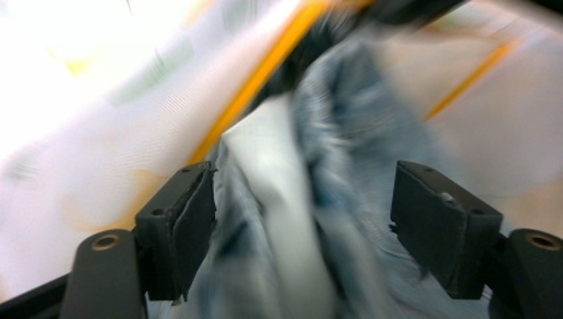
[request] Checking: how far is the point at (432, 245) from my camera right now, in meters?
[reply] 0.079 meters
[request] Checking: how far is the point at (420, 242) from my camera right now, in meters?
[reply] 0.085 meters
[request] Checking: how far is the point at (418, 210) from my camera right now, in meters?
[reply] 0.085 meters
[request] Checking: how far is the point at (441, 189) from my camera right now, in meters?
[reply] 0.078 meters
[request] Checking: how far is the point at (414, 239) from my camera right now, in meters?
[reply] 0.088 meters
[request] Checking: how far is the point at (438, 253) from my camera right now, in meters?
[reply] 0.076 meters
